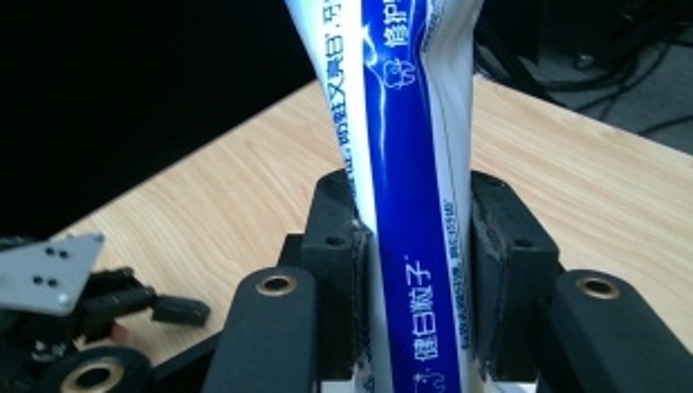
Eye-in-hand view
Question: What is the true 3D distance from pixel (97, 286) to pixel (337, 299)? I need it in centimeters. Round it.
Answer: Straight line: 31 centimeters.

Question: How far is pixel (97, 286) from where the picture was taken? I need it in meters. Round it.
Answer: It's roughly 0.33 meters from the lens.

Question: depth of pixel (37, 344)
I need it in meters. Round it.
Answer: Close to 0.29 meters.

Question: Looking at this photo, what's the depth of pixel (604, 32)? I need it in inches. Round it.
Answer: Estimated at 55 inches.

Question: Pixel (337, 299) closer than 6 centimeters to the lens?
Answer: nope

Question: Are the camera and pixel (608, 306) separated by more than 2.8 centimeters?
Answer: yep

